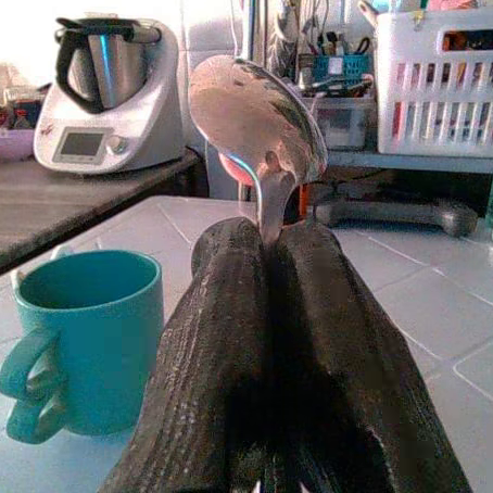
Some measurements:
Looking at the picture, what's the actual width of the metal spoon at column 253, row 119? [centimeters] 3.0 centimetres
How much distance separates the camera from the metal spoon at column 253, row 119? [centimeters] 12.1 centimetres
